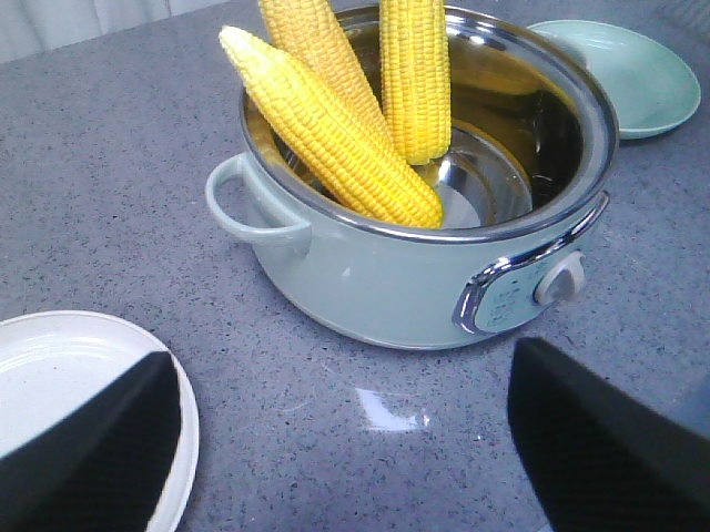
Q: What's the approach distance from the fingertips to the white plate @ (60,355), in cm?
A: 22cm.
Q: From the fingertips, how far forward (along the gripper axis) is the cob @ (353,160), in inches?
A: 9in.
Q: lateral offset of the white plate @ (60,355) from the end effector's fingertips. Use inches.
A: Left 7in.
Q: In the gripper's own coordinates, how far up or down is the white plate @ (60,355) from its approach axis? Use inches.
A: Down 5in.
